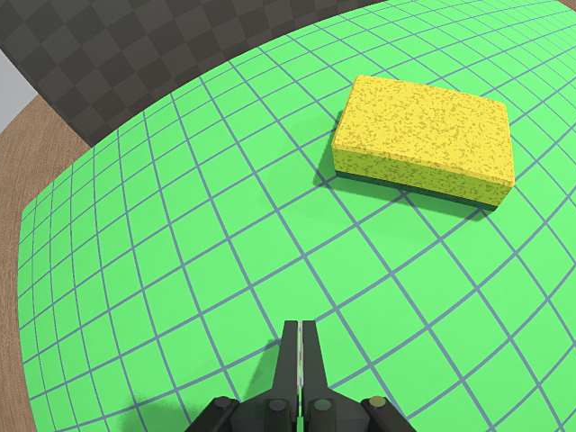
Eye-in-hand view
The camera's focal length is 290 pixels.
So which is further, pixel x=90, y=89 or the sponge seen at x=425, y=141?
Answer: Pixel x=90, y=89
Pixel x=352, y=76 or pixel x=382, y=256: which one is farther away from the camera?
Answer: Pixel x=352, y=76
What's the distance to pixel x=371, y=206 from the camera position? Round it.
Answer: Approximately 17cm
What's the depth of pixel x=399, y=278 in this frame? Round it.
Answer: Approximately 14cm
